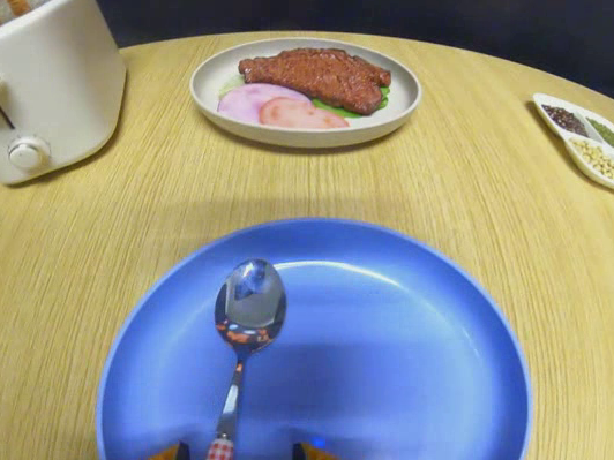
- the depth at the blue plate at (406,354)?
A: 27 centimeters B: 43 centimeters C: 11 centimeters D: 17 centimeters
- D
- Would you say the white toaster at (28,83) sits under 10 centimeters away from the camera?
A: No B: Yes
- A
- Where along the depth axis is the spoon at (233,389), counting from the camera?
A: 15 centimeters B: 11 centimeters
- A
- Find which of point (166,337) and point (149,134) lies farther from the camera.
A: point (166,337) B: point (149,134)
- B
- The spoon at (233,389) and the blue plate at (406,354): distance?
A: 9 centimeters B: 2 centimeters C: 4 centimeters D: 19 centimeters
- A
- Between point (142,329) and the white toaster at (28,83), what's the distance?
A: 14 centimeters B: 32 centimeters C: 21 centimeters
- C
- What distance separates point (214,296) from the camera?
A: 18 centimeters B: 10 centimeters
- A
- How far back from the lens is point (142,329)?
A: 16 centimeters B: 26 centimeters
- A
